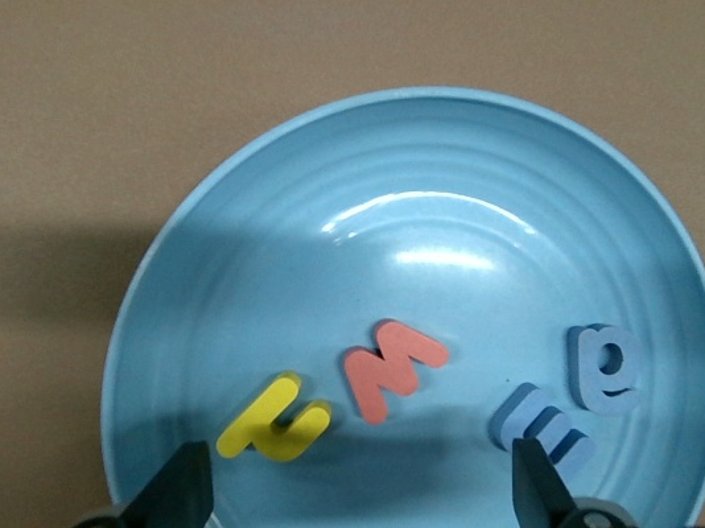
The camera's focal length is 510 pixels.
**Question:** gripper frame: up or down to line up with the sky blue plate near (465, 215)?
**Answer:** up

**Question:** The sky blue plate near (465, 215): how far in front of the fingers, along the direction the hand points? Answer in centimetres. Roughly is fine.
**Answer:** approx. 2 centimetres

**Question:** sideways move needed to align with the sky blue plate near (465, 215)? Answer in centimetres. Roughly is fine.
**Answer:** right 3 centimetres

